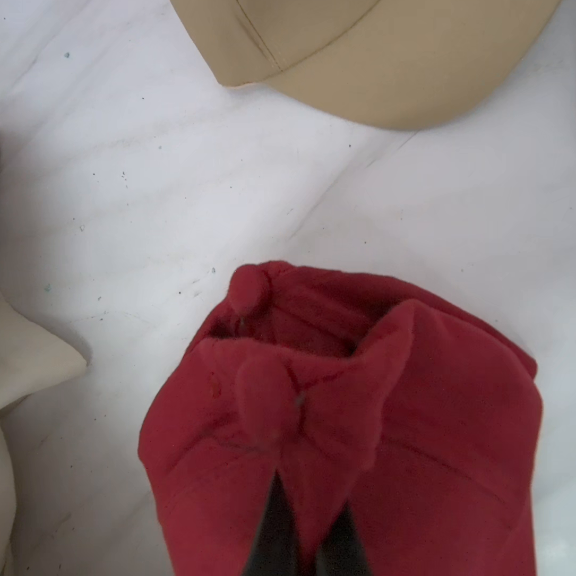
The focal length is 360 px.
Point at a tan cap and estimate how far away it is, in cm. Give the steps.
Pixel: (390, 44)
Endpoints: (197, 47), (528, 47)
Apparent span = 528 - 197 = 331 px
True span: about 17.5 cm
Depth = focal length * true span / apparent span = 360 * 17.5 / 331 = 19.0 cm
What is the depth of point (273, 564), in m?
0.060
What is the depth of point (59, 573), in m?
0.243
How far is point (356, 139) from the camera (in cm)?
20.5
